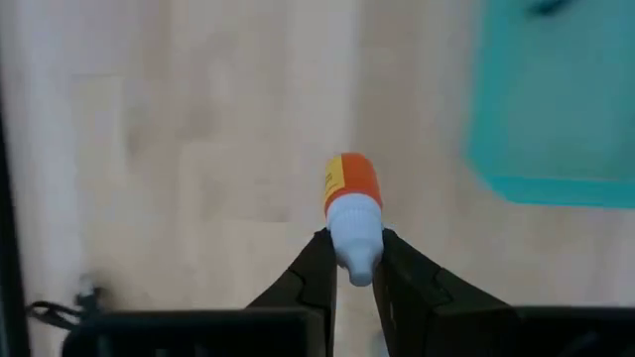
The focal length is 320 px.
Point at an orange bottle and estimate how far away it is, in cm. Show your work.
Location: (350, 198)
Endpoints: (326, 220), (381, 218)
Size in the image = √((381 - 326)² + (220 - 218)²) = 55 px
Actual size ≈ 1.7 cm
Distance = focal length · actual size / size in the image = 320 · 1.7 / 55 = 9.9 cm
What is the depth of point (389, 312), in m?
0.082
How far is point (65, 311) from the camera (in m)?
0.293
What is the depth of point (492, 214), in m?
0.242
